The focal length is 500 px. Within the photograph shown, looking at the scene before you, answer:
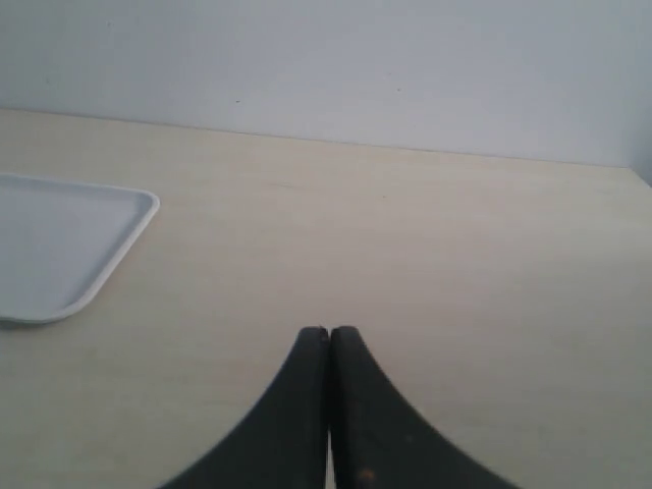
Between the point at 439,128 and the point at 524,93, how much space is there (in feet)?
0.365

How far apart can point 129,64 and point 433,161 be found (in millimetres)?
413

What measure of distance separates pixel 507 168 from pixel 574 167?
102 millimetres

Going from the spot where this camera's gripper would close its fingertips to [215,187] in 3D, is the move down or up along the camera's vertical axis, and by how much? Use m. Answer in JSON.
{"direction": "up", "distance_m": 0.074}

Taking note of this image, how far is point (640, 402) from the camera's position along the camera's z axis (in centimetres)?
35.3

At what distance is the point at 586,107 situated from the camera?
650 mm

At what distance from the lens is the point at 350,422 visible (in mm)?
78

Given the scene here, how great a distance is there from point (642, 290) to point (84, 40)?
2.242 ft

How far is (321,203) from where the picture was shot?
1.784 ft

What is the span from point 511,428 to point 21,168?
0.530 meters

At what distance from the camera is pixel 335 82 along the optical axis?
0.648 m

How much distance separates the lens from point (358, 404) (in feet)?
0.270

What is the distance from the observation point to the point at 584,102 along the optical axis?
0.647 m

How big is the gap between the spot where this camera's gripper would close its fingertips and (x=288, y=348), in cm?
24.9

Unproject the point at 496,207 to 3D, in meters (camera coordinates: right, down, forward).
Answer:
(0.196, -0.020, 0.573)

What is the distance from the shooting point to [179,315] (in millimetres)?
379

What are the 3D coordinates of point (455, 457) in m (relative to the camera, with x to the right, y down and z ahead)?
(0.017, 0.031, 0.067)

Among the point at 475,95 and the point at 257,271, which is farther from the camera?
the point at 475,95

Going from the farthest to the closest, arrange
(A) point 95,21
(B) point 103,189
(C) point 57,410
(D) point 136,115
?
(D) point 136,115 > (A) point 95,21 > (B) point 103,189 > (C) point 57,410

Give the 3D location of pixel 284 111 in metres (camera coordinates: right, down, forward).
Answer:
(-0.053, -0.152, 0.674)

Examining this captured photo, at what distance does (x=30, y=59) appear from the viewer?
0.653m

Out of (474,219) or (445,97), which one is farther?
(445,97)

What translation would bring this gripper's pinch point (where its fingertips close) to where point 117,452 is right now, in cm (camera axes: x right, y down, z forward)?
(-11.7, 9.4, 16.4)

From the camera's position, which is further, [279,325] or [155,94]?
[155,94]

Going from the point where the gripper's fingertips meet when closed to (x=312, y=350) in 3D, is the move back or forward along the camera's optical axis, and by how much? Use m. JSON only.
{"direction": "back", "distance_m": 0.019}

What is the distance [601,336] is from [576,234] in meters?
0.162

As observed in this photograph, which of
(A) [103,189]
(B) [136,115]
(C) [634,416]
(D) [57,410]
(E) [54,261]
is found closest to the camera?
(D) [57,410]
